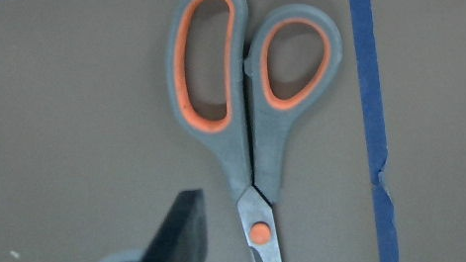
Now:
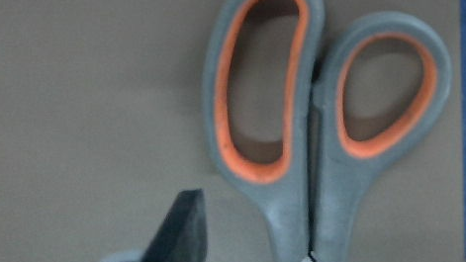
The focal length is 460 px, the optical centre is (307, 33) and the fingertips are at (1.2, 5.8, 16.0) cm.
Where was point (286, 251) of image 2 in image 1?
[234, 182]
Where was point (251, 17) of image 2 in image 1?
[197, 15]
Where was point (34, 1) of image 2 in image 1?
[44, 14]
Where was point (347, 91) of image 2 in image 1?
[271, 63]
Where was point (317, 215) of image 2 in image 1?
[255, 154]
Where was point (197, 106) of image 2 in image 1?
[163, 81]
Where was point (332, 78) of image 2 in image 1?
[256, 54]
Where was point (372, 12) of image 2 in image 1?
[282, 5]
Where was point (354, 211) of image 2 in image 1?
[281, 148]
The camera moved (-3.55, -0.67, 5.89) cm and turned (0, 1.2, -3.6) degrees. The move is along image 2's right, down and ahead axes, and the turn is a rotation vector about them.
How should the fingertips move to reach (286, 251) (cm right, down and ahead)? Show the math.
In image 1: (234, 182)
Lens distortion: small
Corrected for the turn = (234, 182) rotated by (0, -1.2, 3.6) degrees = (215, 177)
Parallax in y = 177 - 251 = -74 px
Pixels from centre = 177 - 33 = 144 px
Depth = (focal length * move down - pixels from centre * move ahead) / parallax = (460 * (-0.67) - 144 * 5.89) / (-74) = (-308.2 - 848.16) / (-74) = -1156.36 / (-74) = 15.6 cm
Right of the camera = (x - centre x) * depth / focal length = (286 - 307) * 15.6 / 460 = -0.7 cm
Down from the camera = (y - centre y) * depth / focal length = (251 - 33) * 15.6 / 460 = 7.4 cm
Offset = (right, down, depth) - fingertips = (-0.7, 7.4, 15.6) - (1.2, 5.8, 16.0) = (-1.9, 1.6, -0.4) cm
Between the fingers? maybe
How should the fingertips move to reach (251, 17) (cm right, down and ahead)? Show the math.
In image 1: (197, 15)
Lens distortion: small
Corrected for the turn = (197, 15) rotated by (0, -1.2, 3.6) degrees = (188, 8)
Parallax in x = 188 - 251 = -63 px
Pixels from centre = 188 - 307 = -119 px
Depth = (focal length * move right - pixels from centre * move ahead) / parallax = (460 * (-3.55) - (-119) * 5.89) / (-63) = (-1633 - (-700.91)) / (-63) = -932.09 / (-63) = 14.8 cm
Right of the camera = (x - centre x) * depth / focal length = (251 - 307) * 14.8 / 460 = -1.8 cm
Down from the camera = (y - centre y) * depth / focal length = (17 - 33) * 14.8 / 460 = -0.5 cm
Offset = (right, down, depth) - fingertips = (-1.8, -0.5, 14.8) - (1.2, 5.8, 16.0) = (-3.0, -6.3, -1.2) cm
Between the fingers? no
